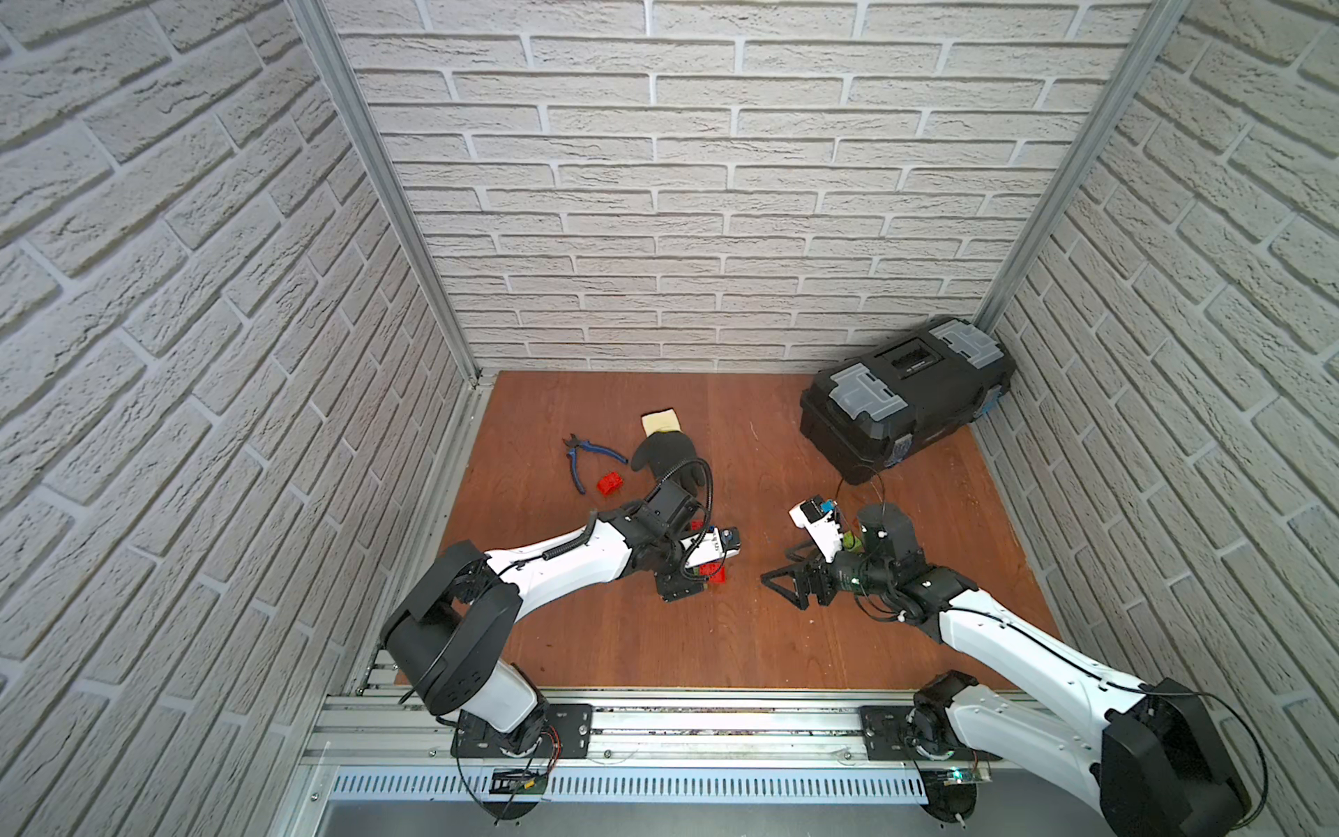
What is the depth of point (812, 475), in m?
1.056
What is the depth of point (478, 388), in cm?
123.3
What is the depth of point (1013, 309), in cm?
105.6
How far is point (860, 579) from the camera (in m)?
0.700
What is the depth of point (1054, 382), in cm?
94.0
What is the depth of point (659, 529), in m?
0.689
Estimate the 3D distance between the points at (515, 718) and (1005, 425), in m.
1.066
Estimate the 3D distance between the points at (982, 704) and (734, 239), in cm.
85.3
